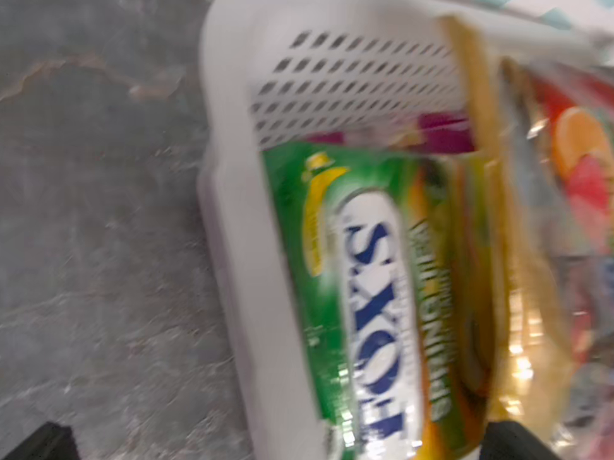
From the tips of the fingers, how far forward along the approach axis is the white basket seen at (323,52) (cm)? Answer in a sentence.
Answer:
Ignoring sideways offset, the white basket seen at (323,52) is ahead of the fingertips along the approach axis by 13.0 cm.
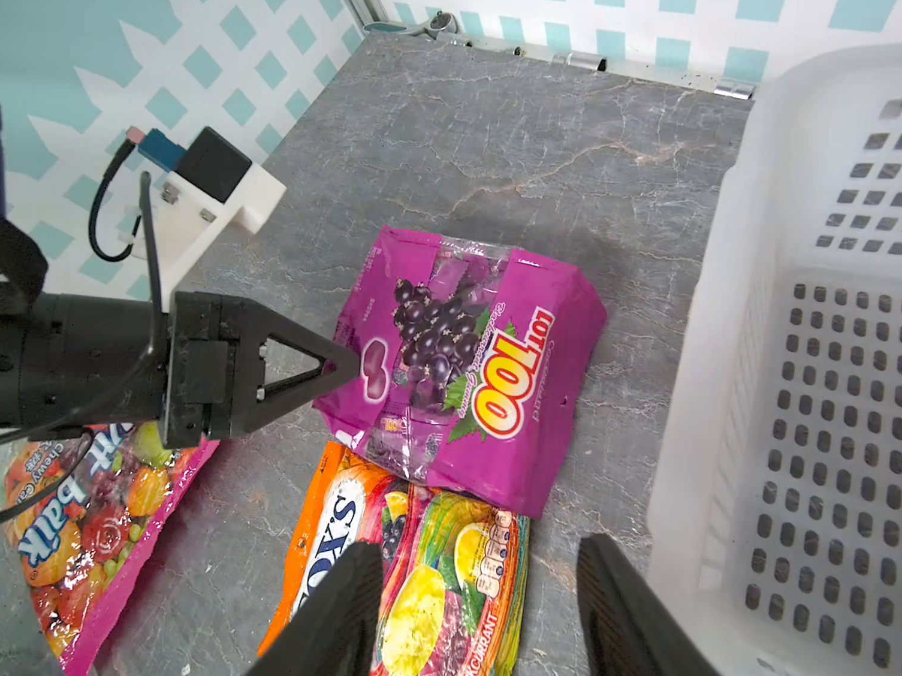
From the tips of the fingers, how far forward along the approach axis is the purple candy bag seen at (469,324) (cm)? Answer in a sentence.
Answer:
Ignoring sideways offset, the purple candy bag seen at (469,324) is ahead of the fingertips along the approach axis by 15.8 cm.
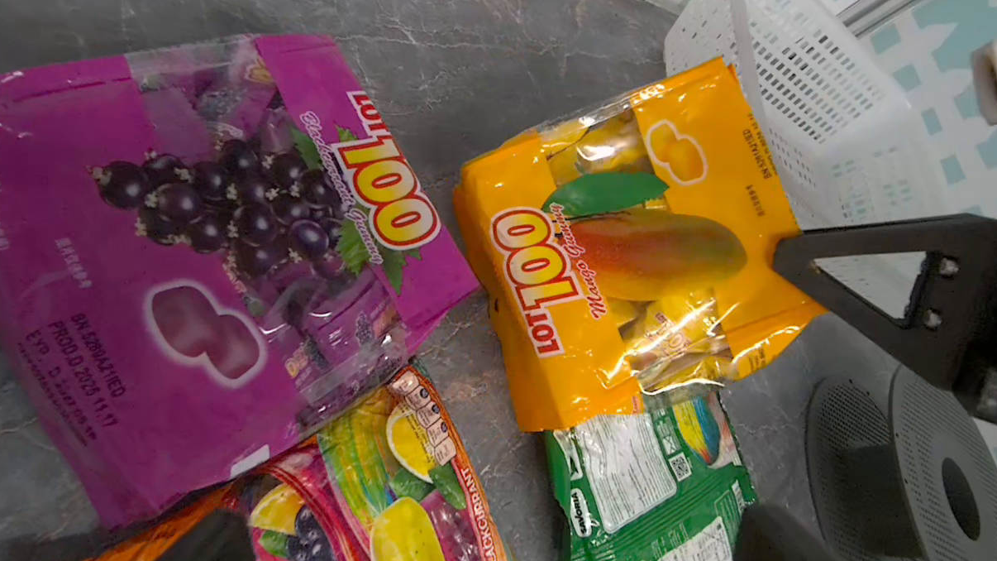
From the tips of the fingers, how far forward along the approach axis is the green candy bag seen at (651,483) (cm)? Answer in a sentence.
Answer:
Ignoring sideways offset, the green candy bag seen at (651,483) is ahead of the fingertips along the approach axis by 15.6 cm.
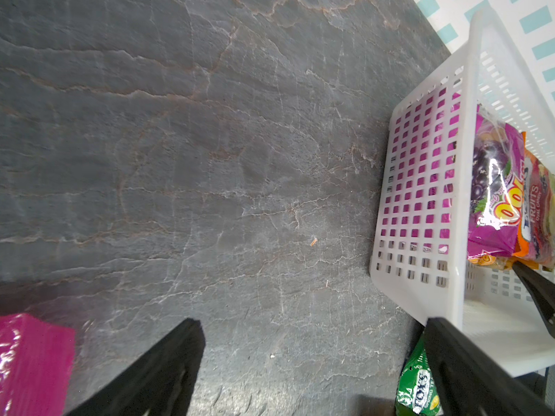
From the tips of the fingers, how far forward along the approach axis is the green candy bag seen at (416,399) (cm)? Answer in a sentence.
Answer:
Ignoring sideways offset, the green candy bag seen at (416,399) is ahead of the fingertips along the approach axis by 8.0 cm.
